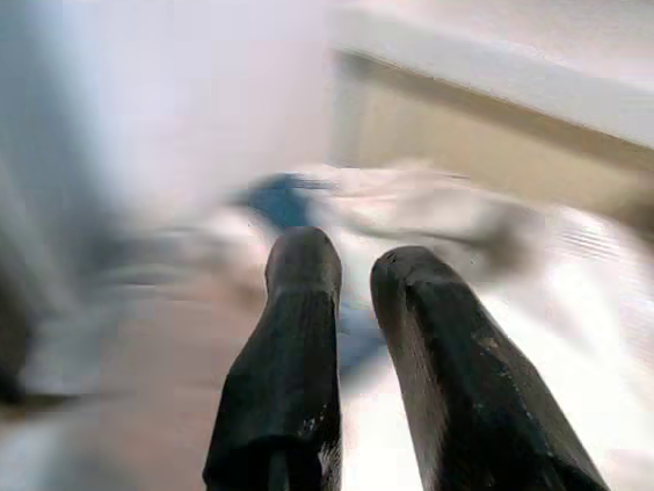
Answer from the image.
1. Is point (603, 120) at less than 10 centimeters from the camera? Yes or no?
No
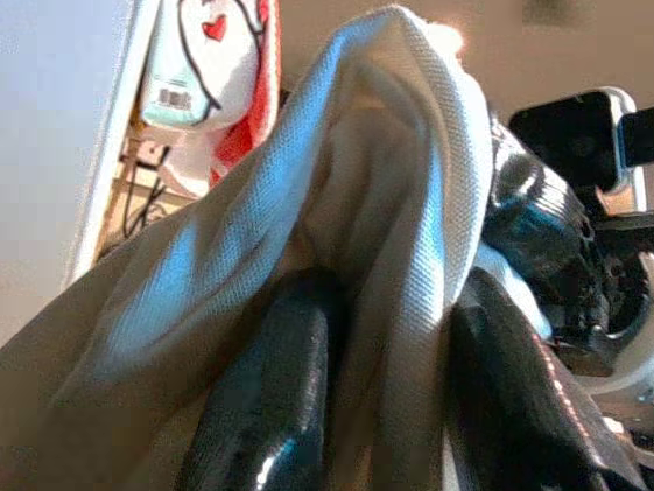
2. Is point (109, 144) at less than 14 centimeters from the camera? Yes or no?
No
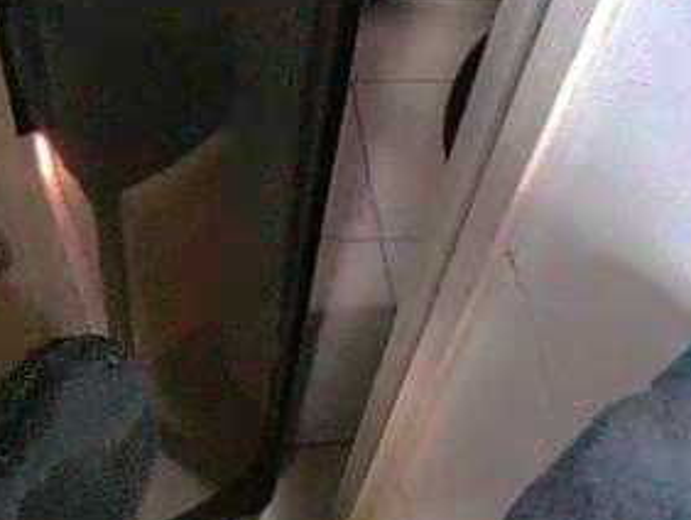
3. Is point (30, 425) at less than 5 centimeters from the camera? Yes or no?
No
